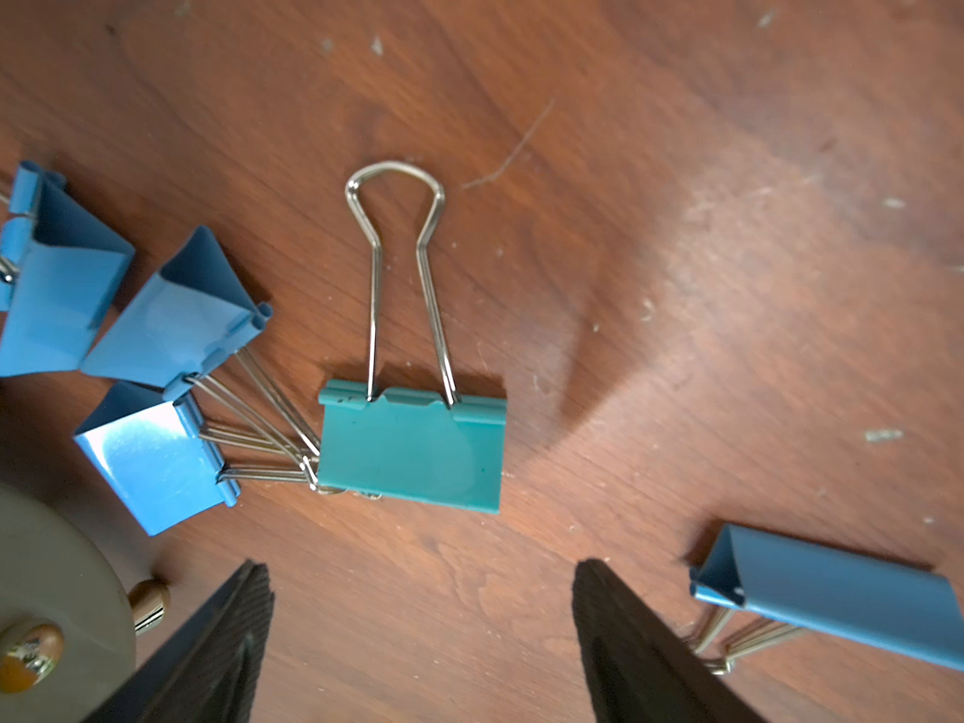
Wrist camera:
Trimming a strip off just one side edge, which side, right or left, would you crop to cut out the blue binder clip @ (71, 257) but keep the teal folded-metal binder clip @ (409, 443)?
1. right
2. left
2.

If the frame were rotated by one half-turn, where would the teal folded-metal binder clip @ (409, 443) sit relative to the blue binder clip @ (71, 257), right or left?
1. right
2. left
2.

